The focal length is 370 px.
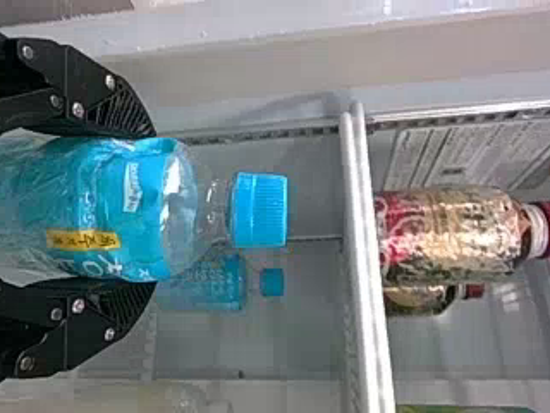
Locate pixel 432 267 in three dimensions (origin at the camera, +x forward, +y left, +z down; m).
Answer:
(0.227, -0.096, 0.037)

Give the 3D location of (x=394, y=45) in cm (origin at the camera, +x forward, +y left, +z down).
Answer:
(21.5, -6.9, -9.4)

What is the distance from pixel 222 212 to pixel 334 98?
13.5cm

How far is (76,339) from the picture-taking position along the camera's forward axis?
125 millimetres

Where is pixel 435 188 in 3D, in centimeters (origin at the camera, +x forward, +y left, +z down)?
(24.5, -10.6, -1.2)

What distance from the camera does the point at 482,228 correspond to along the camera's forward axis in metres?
0.220

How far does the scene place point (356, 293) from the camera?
7.59 inches

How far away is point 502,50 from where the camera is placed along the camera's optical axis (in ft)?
0.711

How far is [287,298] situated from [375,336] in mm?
377

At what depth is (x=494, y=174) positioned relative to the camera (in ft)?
1.183

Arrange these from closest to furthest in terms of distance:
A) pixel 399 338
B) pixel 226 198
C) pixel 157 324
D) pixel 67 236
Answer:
1. pixel 67 236
2. pixel 226 198
3. pixel 399 338
4. pixel 157 324

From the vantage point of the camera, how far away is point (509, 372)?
47.8 cm

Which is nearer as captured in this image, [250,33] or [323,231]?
[250,33]

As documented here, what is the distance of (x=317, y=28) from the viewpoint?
20.8 centimetres

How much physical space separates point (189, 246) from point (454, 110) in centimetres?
21.5

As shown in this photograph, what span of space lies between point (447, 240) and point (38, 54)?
217 mm

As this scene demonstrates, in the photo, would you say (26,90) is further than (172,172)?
No

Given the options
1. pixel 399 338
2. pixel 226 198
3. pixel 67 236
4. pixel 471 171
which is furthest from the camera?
pixel 399 338

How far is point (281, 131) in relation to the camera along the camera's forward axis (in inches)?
11.36

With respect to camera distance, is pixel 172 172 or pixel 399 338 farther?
pixel 399 338

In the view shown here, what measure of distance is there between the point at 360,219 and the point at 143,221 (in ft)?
0.378

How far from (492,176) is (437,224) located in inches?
7.30

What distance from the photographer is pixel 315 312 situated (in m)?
0.538
